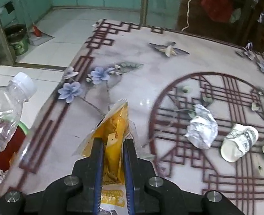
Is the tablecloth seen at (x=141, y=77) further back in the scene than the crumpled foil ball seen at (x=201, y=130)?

yes

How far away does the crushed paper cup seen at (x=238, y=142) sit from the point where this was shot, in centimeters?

around 32.8 cm

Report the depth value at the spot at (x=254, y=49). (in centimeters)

around 90.2 cm

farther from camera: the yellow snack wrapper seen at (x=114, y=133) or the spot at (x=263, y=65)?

the spot at (x=263, y=65)

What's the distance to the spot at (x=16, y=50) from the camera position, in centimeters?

around 164.3 cm

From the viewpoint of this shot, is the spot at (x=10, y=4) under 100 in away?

yes

